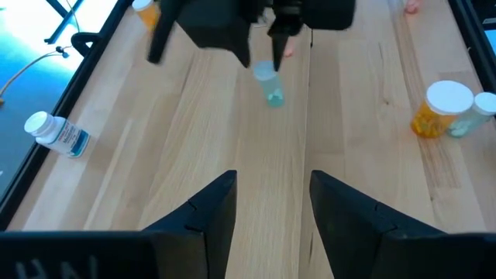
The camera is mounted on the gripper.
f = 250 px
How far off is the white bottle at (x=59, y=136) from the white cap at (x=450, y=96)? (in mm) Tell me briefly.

Close to 555 millimetres.

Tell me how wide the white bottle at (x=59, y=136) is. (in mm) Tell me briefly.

Somewhere near 54 millimetres.

